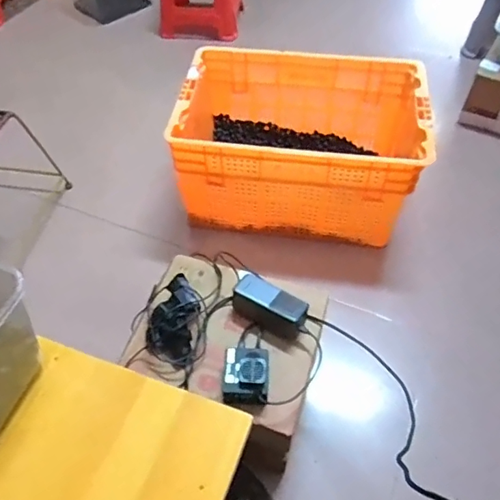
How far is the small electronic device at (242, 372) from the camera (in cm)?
77.8
